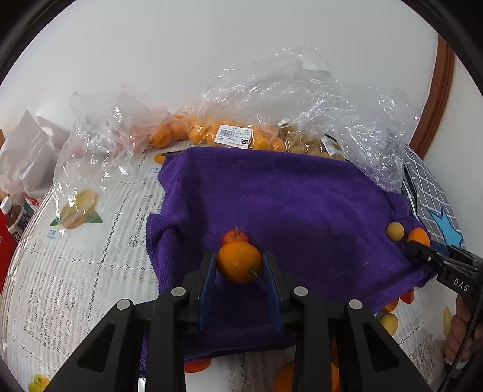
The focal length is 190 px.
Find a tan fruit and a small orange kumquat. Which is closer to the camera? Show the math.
Tan fruit: at (395, 231), depth: about 17.9 cm
Small orange kumquat: at (239, 262), depth: about 10.9 cm
Compare the depths: 10.9 < 17.9
Answer: small orange kumquat
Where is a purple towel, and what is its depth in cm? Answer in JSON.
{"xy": [302, 199], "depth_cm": 22.4}
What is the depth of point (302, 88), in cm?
28.9
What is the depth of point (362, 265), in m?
0.160
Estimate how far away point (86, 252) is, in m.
0.134
